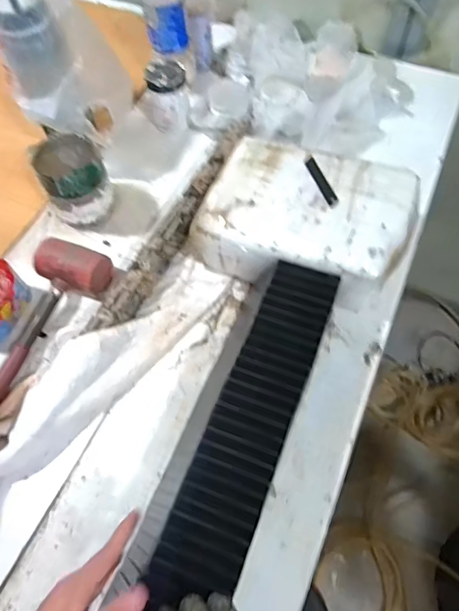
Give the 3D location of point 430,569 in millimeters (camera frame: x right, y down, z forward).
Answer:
(549, 724, 1233)

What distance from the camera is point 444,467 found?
4.310 feet

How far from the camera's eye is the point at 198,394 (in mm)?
616

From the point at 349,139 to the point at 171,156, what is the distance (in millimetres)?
330

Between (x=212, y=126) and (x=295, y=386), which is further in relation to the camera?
(x=212, y=126)

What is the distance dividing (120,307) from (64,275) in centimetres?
10.2

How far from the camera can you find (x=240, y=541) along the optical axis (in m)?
0.445

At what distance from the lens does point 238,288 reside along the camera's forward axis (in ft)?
2.284

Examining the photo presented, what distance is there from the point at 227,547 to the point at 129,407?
0.237 meters

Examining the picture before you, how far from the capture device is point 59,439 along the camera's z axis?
586 mm

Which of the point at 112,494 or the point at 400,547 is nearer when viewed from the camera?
the point at 112,494

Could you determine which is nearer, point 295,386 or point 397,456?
point 295,386

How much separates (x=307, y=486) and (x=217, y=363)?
0.196m

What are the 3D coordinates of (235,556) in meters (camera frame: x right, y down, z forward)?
(0.006, 0.244, 0.438)

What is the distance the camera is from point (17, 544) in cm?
53.3

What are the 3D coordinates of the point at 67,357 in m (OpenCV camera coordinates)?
(-0.214, 0.069, 0.594)

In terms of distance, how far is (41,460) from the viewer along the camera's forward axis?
57.8cm

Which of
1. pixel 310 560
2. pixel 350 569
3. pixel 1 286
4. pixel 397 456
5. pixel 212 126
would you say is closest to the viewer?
pixel 310 560

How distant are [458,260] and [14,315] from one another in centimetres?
127.9

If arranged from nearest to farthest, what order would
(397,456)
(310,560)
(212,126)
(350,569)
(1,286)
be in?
1. (310,560)
2. (1,286)
3. (212,126)
4. (350,569)
5. (397,456)

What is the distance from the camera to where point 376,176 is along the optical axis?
644mm

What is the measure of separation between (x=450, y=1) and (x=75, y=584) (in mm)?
1086

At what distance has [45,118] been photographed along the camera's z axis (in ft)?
2.337
